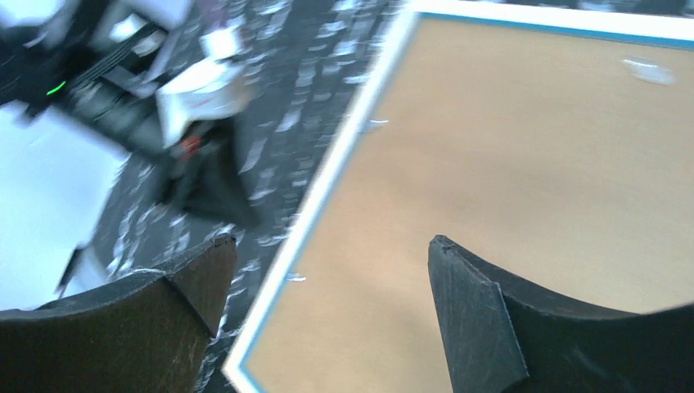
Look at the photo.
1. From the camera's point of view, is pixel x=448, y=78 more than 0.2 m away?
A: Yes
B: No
A: Yes
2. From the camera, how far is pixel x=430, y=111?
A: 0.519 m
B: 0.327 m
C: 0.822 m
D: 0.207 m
B: 0.327 m
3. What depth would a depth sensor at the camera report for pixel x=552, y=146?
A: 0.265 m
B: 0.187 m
A: 0.265 m
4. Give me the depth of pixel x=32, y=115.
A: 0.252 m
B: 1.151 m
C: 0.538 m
A: 0.252 m
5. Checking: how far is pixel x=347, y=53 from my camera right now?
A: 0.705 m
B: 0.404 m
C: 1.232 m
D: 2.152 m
B: 0.404 m
